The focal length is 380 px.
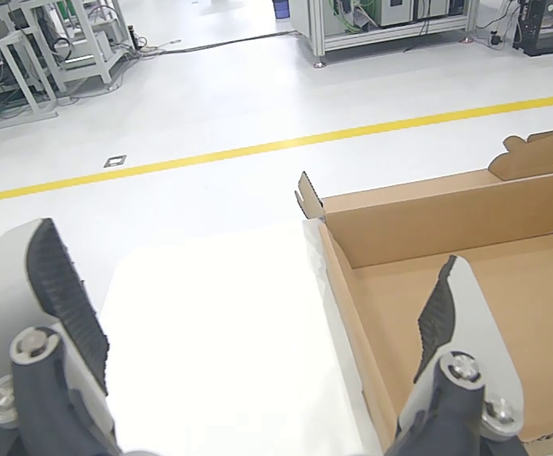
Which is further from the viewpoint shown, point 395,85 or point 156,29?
point 156,29

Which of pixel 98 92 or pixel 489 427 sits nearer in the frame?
pixel 489 427

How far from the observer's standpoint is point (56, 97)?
3.42 m

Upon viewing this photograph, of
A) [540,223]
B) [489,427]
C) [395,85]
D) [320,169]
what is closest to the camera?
[489,427]

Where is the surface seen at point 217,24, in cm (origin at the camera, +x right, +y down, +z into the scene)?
(-69.6, -240.3, 446.2)

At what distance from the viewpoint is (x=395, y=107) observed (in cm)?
229.0

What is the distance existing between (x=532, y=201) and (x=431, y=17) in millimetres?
3142

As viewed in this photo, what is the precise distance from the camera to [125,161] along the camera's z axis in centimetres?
225.8

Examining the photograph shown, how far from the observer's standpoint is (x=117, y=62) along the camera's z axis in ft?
12.82

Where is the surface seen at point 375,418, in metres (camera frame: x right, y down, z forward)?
(0.064, 0.123, 0.245)

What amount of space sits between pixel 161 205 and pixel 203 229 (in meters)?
0.33

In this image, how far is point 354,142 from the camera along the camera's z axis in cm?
204.8

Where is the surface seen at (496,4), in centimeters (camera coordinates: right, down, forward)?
(164.8, -167.8, 290.7)

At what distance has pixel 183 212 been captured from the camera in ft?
5.82

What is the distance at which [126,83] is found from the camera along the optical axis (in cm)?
342.2

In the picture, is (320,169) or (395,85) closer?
(320,169)

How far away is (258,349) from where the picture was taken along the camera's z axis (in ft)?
1.15

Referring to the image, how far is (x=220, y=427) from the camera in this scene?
0.973ft

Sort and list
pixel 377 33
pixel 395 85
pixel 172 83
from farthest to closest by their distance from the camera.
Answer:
pixel 172 83, pixel 377 33, pixel 395 85

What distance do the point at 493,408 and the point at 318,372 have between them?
26.1 cm

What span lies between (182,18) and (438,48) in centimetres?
337.5

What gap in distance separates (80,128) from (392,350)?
303.4 cm

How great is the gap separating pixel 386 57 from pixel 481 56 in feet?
2.08
